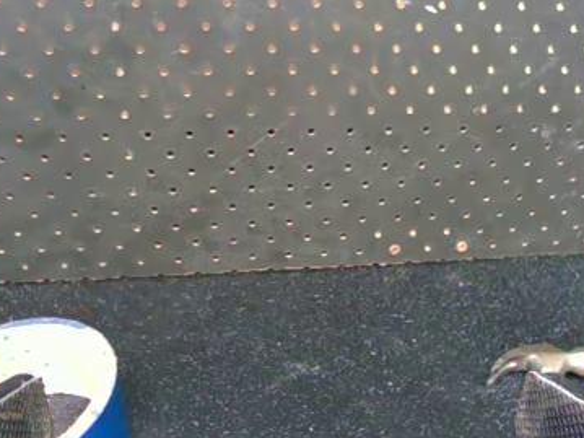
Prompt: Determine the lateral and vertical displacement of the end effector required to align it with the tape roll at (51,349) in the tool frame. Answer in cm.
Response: Go 12.1 centimeters left and 11.2 centimeters down.

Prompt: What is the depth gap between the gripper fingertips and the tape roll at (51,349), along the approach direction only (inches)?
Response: 5.1 inches or so.

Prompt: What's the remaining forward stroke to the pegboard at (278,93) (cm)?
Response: 25.4 centimeters from the fingertips.

